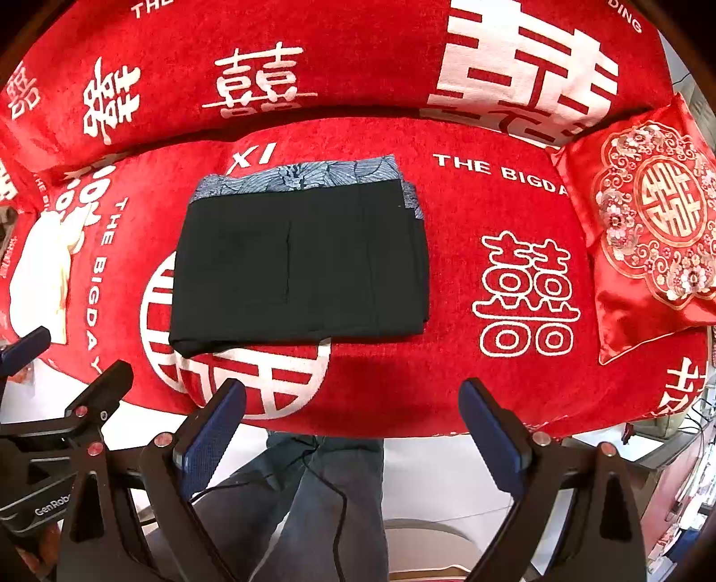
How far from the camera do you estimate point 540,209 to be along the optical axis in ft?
1.16

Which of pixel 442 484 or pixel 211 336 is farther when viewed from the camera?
pixel 442 484

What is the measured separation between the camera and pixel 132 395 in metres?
0.34

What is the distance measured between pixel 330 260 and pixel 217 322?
13.3cm

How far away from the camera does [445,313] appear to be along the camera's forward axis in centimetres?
31.9

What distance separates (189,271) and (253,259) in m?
0.08

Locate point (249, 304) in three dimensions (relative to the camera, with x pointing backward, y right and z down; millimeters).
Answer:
(-265, -103, 4)

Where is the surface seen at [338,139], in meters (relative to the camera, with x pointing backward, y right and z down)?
(-0.389, -0.022, -0.256)

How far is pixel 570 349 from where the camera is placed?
30.5 cm

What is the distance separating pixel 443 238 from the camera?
33.8cm

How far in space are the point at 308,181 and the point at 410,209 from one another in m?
0.12

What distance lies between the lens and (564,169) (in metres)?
0.36

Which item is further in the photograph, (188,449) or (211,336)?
(211,336)

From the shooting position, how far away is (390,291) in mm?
254

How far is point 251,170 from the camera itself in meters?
0.39

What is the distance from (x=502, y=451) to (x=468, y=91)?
0.48 meters

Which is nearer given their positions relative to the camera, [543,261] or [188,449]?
[188,449]

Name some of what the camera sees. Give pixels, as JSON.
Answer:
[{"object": "red embroidered cushion", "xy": [654, 224]}]
